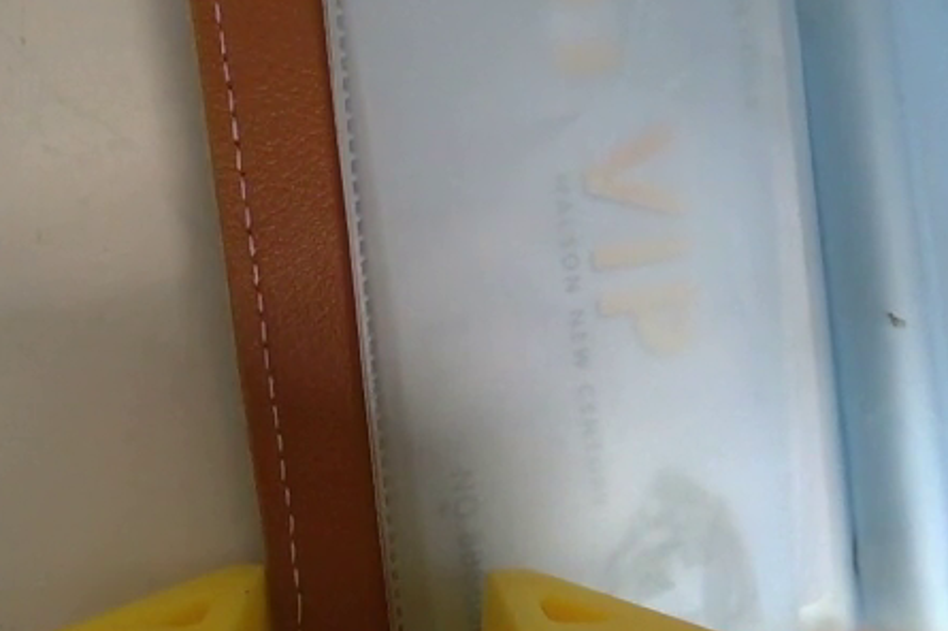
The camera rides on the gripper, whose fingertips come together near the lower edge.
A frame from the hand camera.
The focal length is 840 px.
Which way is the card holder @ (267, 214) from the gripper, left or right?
left
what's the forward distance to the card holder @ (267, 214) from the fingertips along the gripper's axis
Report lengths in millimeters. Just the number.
12
